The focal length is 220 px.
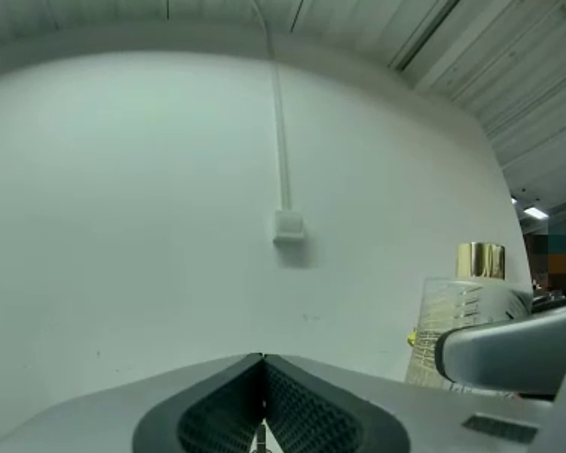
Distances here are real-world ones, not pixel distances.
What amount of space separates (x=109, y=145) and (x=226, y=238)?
1.652 ft

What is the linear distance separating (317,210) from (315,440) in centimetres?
70.0

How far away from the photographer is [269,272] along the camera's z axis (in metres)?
0.618

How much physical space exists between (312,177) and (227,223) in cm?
34.3

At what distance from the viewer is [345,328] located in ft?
2.064

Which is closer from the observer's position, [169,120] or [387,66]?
[169,120]

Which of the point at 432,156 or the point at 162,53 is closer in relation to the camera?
the point at 162,53

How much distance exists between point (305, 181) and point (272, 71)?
1.991ft

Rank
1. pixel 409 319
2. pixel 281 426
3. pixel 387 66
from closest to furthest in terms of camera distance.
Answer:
pixel 281 426, pixel 409 319, pixel 387 66

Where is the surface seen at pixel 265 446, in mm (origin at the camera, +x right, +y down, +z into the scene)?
(-33, 523, 397)

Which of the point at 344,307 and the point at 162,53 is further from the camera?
the point at 162,53

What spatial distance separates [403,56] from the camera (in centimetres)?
132.9

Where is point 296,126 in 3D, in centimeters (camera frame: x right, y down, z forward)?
(5.5, -39.0, 84.8)

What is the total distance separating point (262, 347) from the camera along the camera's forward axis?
53.8 cm

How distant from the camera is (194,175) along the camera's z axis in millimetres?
652

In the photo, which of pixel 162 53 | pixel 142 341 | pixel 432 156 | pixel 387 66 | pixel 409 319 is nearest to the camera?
pixel 142 341

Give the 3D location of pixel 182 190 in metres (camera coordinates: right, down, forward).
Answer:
(-0.293, -0.109, 0.624)

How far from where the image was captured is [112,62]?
0.724 metres

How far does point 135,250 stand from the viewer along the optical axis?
1.727 ft

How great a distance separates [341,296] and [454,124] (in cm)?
162.7

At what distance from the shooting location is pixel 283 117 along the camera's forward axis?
0.845m

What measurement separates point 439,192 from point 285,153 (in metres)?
0.805

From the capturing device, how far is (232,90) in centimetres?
82.6
